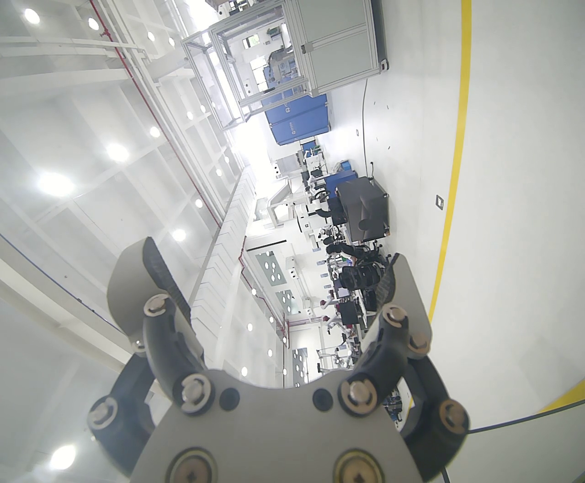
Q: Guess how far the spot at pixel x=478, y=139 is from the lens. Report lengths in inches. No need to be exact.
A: 44 inches from the camera.
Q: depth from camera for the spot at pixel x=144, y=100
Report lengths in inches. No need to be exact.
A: 191 inches, roughly.
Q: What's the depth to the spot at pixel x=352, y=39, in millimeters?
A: 1795 millimeters.
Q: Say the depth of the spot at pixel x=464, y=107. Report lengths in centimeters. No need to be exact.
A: That's 116 centimeters.
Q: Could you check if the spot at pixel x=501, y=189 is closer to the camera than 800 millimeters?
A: No
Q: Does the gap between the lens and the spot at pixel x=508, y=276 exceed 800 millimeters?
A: Yes
